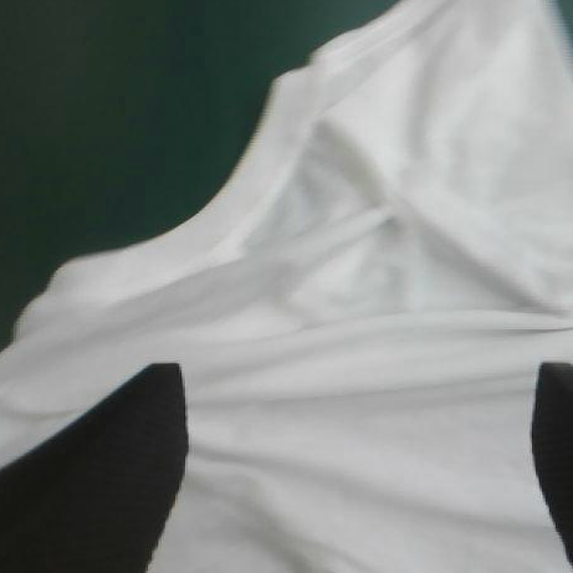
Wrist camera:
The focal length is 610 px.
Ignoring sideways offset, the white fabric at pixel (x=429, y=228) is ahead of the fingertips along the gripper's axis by 8.6in.
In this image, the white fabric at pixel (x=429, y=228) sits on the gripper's right.
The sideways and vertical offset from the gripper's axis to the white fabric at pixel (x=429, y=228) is 1.5in right and 1.6in down.
